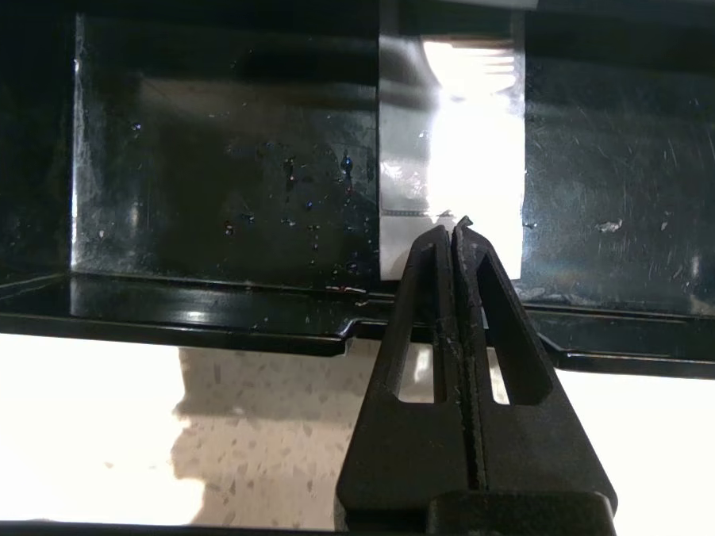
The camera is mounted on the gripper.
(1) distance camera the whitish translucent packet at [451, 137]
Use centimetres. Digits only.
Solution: 13.2
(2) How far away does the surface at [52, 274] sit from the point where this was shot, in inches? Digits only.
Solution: 5.4
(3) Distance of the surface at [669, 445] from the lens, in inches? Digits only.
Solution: 6.2
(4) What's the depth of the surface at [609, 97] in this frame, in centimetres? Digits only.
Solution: 13.3
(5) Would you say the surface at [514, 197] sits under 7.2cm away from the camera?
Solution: Nope
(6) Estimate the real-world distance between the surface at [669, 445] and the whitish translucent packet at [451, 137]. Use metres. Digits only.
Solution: 0.122
